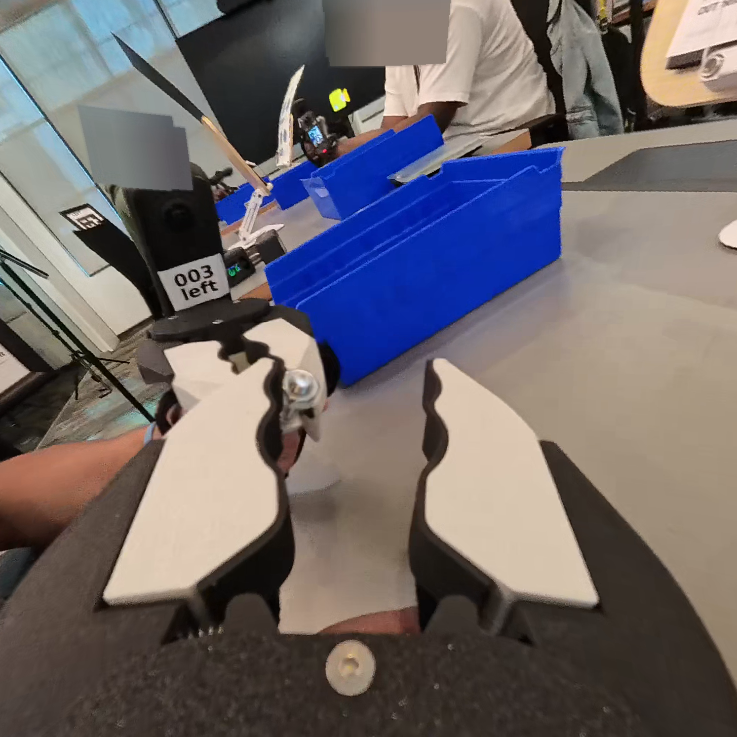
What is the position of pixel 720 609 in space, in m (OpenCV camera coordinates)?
(0.138, 0.095, 0.155)

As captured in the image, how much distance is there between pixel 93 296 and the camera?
459.0 cm

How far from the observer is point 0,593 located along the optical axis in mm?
375

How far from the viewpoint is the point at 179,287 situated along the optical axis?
0.820 feet

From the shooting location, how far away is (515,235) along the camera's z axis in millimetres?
395

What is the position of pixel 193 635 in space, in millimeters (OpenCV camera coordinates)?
(-28, 43, 60)

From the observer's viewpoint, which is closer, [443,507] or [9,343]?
[443,507]

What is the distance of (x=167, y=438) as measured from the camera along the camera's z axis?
0.294 ft

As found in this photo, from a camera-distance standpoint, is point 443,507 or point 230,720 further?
point 443,507

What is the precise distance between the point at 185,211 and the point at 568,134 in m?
1.35

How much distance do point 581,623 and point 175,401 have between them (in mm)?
195

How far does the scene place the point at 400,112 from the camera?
4.706 ft

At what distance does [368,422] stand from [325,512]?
0.09 m

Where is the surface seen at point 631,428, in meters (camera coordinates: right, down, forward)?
(0.153, 0.036, 0.236)

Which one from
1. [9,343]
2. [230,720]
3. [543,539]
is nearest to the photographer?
[230,720]

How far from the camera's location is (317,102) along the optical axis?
3.57 metres

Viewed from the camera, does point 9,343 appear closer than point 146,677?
No

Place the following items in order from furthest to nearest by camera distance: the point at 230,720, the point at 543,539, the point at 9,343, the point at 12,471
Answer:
the point at 9,343 > the point at 12,471 > the point at 543,539 > the point at 230,720

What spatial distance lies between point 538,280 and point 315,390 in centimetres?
34.5

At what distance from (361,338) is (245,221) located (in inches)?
42.24

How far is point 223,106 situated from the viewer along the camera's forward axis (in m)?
3.36

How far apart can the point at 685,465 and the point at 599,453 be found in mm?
38

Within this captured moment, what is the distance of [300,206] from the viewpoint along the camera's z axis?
149.7 cm
